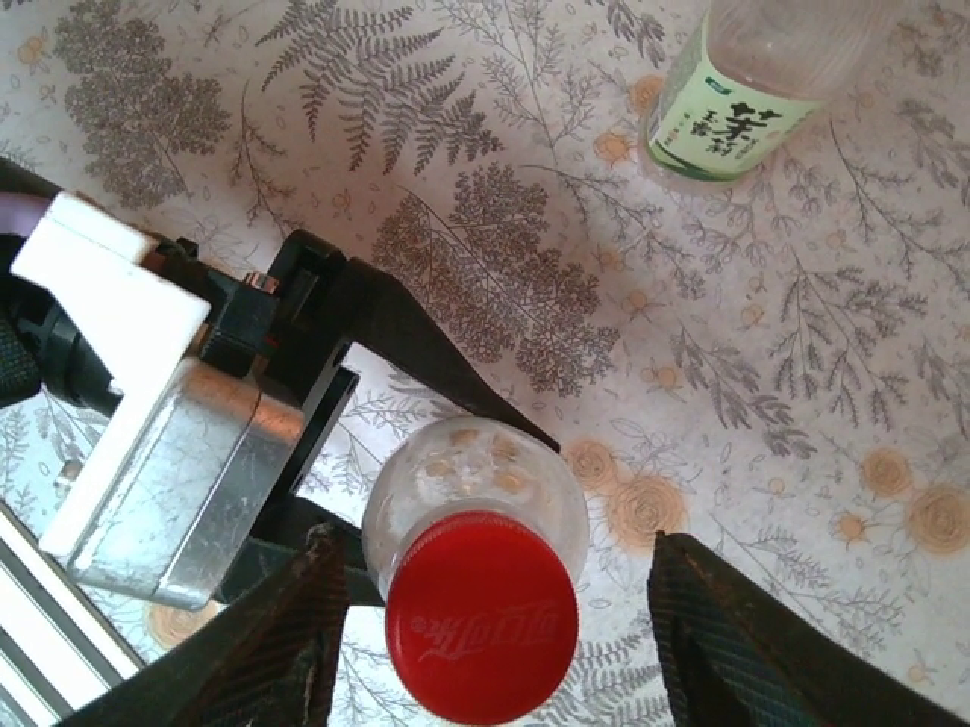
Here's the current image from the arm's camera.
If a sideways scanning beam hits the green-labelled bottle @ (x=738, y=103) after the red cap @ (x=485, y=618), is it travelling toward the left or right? right
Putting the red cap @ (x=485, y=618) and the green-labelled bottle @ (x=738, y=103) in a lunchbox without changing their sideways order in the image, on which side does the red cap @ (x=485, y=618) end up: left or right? left
